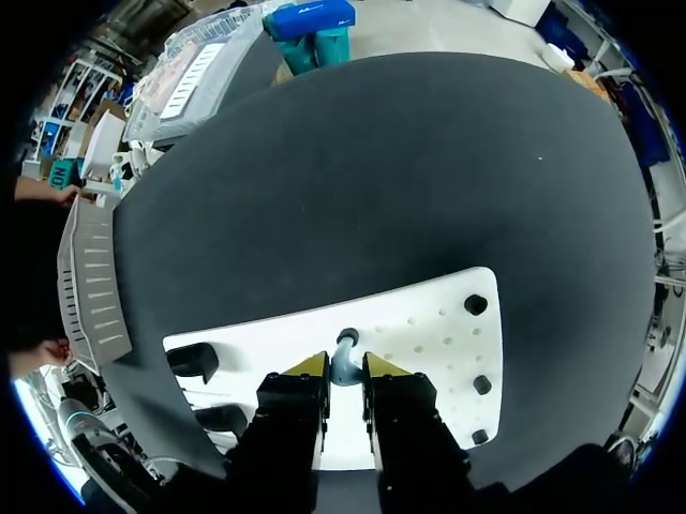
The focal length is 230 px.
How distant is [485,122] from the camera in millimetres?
120

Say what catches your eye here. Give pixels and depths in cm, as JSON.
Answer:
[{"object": "small pale earbud", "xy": [345, 358], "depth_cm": 10.2}]

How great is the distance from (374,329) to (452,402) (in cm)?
8.4

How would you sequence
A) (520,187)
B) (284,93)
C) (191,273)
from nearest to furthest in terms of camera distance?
(520,187), (284,93), (191,273)

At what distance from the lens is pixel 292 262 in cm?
14.8

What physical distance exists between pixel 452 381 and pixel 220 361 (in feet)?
0.590

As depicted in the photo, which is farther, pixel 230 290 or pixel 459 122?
pixel 230 290

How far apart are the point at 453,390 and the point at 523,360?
0.064 meters

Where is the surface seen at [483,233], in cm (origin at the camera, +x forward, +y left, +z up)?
(12.7, -8.9, 2.3)

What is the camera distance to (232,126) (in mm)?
150

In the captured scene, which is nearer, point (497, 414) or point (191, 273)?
point (497, 414)

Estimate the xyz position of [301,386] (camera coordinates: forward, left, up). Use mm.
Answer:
(77, 18, -45)

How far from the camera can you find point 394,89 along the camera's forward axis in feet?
0.421

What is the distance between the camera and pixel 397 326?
132 mm

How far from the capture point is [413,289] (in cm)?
13.0

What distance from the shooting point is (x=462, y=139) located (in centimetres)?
12.5

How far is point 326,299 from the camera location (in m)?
0.145

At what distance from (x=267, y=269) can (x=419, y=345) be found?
0.113 meters
